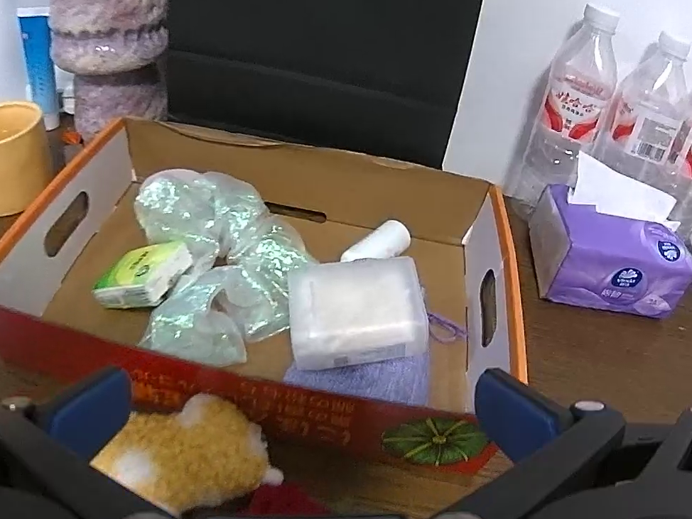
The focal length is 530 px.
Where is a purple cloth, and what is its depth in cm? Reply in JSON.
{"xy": [367, 377], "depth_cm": 32.5}
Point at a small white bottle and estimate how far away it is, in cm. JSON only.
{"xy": [379, 241], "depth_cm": 41.1}
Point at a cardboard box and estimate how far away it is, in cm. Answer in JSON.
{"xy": [506, 273], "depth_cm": 33.9}
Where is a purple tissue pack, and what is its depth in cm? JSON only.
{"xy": [613, 264], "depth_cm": 37.9}
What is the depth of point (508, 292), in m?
0.325
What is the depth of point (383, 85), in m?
0.400
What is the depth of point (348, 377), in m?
0.326
